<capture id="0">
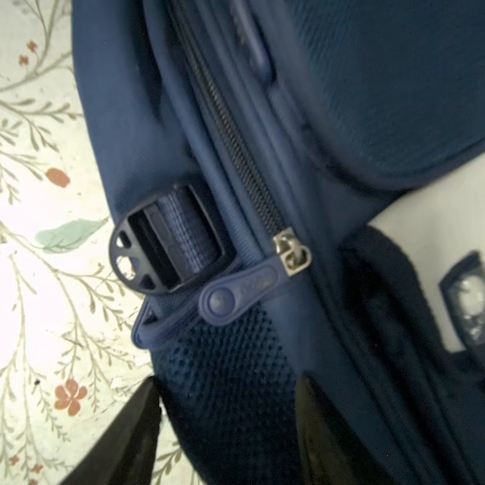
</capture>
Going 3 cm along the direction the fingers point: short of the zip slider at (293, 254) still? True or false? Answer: false
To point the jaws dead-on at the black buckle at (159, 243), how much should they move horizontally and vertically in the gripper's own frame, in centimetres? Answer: In the wrist camera view, aligning the jaws with the black buckle at (159, 243) takes a move of 2.2 cm left and 4.6 cm up.
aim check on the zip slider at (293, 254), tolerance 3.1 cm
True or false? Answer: false
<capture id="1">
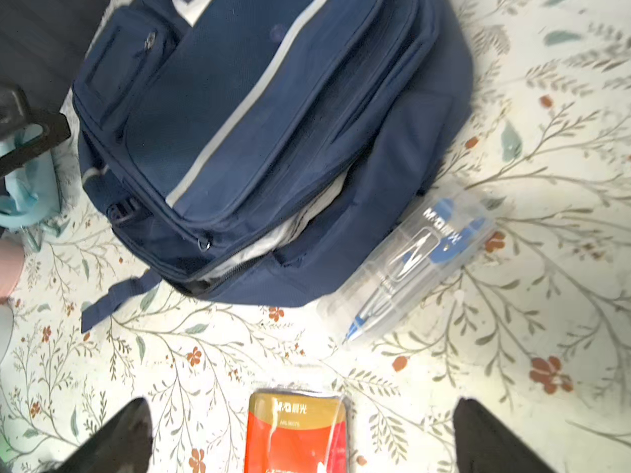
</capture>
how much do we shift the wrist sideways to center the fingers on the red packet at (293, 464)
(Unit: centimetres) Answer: The lateral offset of the red packet at (293, 464) from the gripper fingertips is 0.6 cm left.
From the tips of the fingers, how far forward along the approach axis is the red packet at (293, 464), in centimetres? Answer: In the pointing direction, the distance still to close between the jaws and the red packet at (293, 464) is 7.1 cm.
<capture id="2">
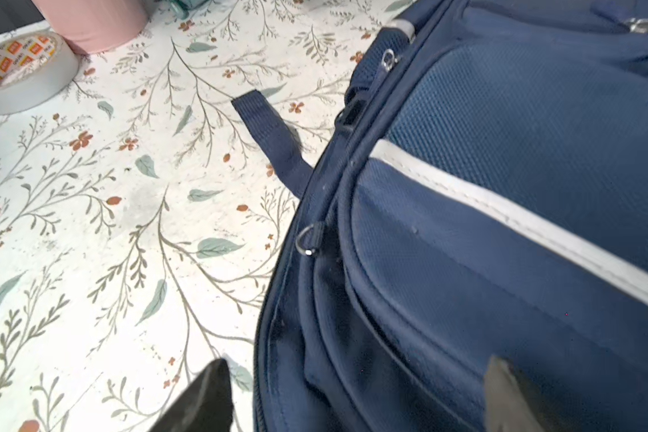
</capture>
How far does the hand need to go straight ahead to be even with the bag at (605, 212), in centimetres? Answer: Along the gripper's pointing direction, the bag at (605, 212) lies ahead of the fingertips by 6.1 cm.
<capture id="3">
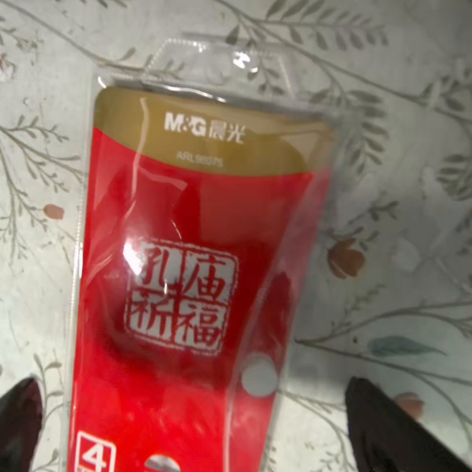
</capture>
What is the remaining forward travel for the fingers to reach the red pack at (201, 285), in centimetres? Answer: In the gripper's forward direction, the gap from the tips to the red pack at (201, 285) measures 2.0 cm.
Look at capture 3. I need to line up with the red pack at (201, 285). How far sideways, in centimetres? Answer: The sideways correction needed to align the end effector with the red pack at (201, 285) is 0.3 cm right.
